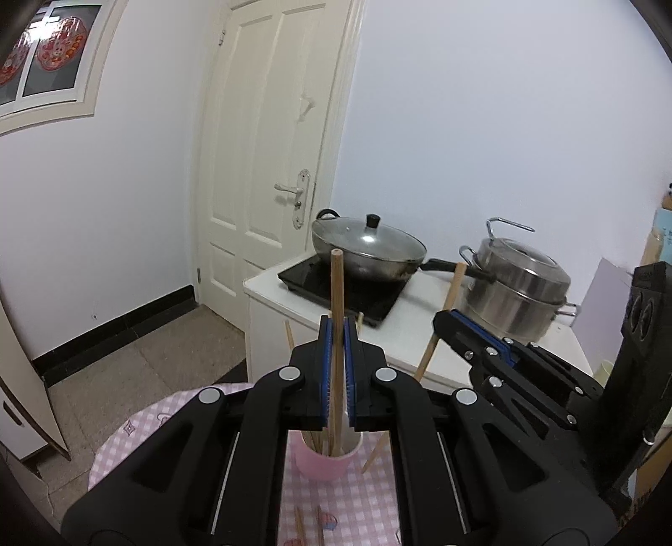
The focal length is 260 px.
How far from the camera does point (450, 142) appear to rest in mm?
734

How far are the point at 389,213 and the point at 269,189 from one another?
1.809 ft

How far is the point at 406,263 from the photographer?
0.578 metres

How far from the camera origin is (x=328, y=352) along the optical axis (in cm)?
9.2

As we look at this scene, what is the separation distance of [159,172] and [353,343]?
1551 millimetres

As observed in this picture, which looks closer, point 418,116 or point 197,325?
point 418,116

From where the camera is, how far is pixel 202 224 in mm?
1405

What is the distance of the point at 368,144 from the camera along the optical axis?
0.859 m

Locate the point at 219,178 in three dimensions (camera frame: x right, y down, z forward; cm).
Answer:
(-63.1, -42.8, 124.3)

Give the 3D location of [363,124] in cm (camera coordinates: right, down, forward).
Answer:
(8.9, -48.1, 84.6)

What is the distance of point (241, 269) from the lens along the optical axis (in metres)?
1.346

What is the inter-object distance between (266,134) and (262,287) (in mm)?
763

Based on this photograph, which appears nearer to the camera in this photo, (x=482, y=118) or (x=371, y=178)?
(x=482, y=118)

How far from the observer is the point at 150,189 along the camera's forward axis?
1.140 m

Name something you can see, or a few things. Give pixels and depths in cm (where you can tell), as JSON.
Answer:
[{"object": "upright wooden chopstick", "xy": [336, 290], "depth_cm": 13.0}, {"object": "wok", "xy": [370, 248]}, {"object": "steel pot", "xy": [517, 282], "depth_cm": 45.5}, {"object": "pink cup", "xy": [326, 462], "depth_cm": 23.7}, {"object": "pink checked cloth", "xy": [139, 424]}, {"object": "door", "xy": [269, 168], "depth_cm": 107.9}]

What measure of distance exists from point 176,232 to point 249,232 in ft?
1.957

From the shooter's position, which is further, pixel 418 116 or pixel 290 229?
pixel 290 229

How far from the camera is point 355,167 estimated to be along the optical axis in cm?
90.6
